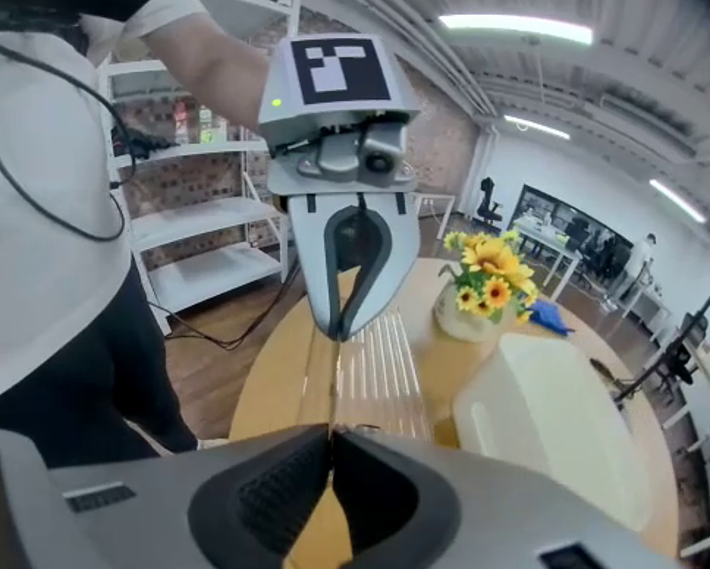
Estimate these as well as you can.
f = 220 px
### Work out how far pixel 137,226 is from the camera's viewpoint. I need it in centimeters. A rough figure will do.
103 cm

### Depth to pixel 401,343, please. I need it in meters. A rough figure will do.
0.35 m

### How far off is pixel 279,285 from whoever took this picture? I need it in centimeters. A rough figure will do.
177 cm

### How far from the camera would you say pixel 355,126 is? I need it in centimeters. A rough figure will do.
14 cm

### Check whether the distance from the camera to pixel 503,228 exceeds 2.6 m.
yes

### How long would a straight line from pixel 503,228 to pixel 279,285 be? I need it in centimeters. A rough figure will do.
579 cm

